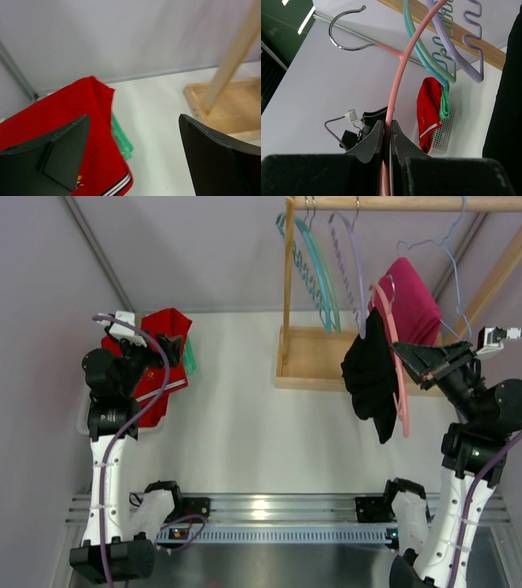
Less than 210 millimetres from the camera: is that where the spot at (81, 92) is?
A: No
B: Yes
A
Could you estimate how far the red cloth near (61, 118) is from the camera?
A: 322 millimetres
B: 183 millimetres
A
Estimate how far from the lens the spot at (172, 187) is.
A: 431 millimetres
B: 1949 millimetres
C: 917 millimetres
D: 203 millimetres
A
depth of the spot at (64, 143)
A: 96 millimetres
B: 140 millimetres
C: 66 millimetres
A
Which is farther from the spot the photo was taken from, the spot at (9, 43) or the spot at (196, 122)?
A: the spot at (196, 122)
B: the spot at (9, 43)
B
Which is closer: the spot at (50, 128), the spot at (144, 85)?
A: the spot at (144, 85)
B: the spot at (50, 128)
B
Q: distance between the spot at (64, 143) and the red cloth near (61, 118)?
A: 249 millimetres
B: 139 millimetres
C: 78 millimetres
A
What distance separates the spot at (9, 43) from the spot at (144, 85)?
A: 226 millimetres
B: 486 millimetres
B
